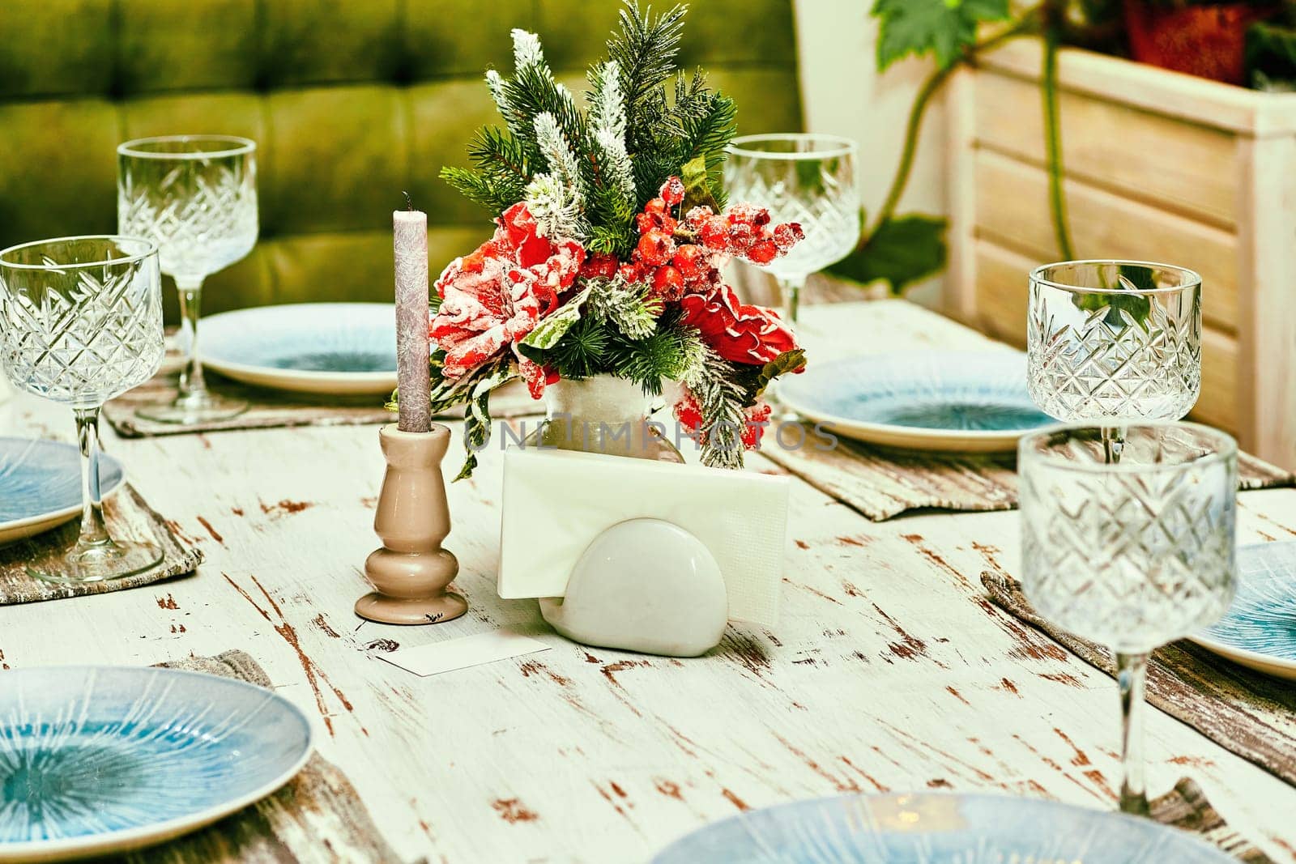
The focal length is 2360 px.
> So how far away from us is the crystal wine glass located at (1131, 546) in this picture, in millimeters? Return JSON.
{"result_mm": 994}
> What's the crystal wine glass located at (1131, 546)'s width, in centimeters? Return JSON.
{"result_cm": 8.7}
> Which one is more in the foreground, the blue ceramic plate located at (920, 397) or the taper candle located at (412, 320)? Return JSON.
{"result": "taper candle"}
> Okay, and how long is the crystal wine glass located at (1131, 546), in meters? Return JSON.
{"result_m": 0.163}
